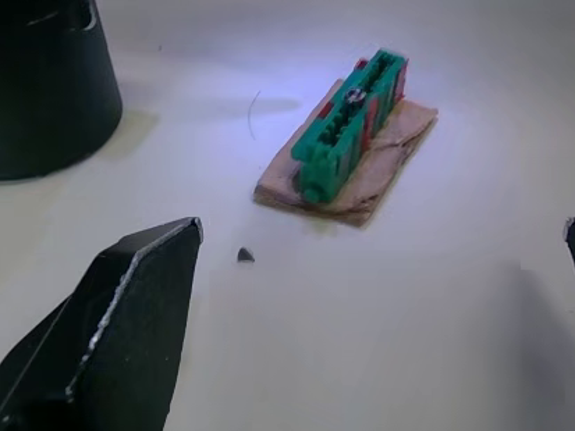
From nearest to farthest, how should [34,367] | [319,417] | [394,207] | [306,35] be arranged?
[34,367] → [319,417] → [394,207] → [306,35]

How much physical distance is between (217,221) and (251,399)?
43 millimetres

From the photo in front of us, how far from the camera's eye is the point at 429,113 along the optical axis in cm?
14.6

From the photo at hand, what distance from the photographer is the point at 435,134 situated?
0.473ft

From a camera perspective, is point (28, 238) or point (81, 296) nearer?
point (81, 296)

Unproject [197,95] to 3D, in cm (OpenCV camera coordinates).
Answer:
(-2.5, -3.3, 15.4)

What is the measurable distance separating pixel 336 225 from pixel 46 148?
2.67 inches

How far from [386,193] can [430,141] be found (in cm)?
2.4

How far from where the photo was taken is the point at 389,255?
11.7cm

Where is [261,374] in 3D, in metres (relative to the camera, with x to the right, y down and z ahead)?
(-0.005, 0.028, 0.099)

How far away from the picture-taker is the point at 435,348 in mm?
101

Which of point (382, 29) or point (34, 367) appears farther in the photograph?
point (382, 29)

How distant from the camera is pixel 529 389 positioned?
9.4cm

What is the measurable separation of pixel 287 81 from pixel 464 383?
98mm

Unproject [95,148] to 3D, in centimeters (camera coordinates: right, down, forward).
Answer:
(-4.7, -1.7, 13.9)

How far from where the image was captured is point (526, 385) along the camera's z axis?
0.308 feet

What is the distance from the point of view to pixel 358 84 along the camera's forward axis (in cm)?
13.2

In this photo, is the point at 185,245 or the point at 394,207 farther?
the point at 394,207

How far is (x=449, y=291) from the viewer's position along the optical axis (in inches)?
4.33

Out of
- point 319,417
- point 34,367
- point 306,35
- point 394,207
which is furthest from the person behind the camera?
point 306,35

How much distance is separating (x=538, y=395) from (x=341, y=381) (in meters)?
0.034

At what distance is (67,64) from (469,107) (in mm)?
103

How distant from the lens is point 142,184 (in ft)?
0.434
